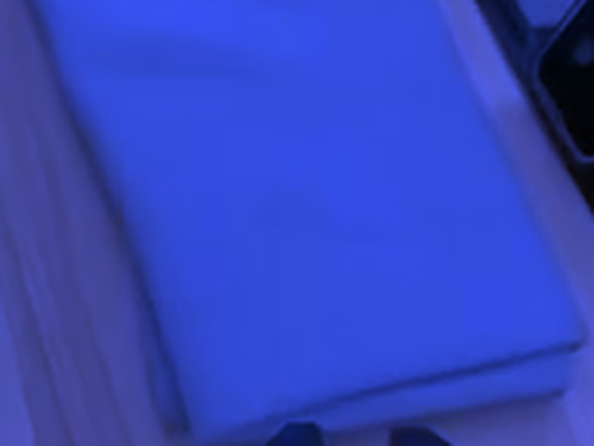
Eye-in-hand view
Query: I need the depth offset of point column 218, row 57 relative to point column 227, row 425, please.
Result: 0.064 m
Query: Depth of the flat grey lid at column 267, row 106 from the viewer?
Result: 0.293 m
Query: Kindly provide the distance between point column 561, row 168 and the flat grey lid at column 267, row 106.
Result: 0.098 m
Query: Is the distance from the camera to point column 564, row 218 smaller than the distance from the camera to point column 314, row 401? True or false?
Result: false
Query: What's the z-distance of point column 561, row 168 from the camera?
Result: 0.322 m
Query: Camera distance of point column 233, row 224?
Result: 0.265 m
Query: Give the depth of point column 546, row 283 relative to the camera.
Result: 0.284 m
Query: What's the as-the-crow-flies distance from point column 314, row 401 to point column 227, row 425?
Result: 0.024 m
